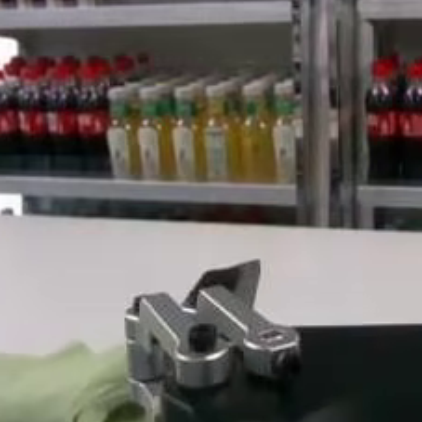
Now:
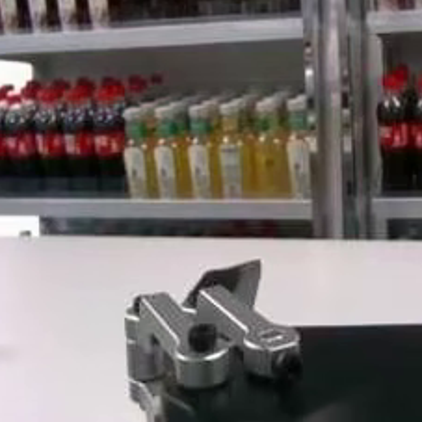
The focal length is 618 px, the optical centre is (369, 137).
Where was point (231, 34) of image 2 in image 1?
[219, 15]
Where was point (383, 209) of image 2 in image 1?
[369, 197]
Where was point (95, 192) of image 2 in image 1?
[78, 172]
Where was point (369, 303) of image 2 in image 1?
[345, 294]
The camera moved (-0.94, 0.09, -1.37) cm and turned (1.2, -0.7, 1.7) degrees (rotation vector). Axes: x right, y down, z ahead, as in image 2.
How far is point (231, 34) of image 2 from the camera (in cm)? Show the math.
Match in image 1: (219, 15)
Lens distortion: small
Corrected for the turn = (219, 15) rotated by (-1.2, 0.7, -1.7) degrees = (224, 33)
Disparity in x = 224 − 231 = -7 px, too small to triangulate
Depth ≈ 123.2 cm
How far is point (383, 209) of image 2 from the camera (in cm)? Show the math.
Match in image 1: (369, 197)
Lens distortion: small
Corrected for the turn = (369, 197) rotated by (-1.2, 0.7, -1.7) degrees = (379, 210)
Disparity in x = 379 − 383 = -4 px, too small to triangulate
Depth ≈ 119.7 cm
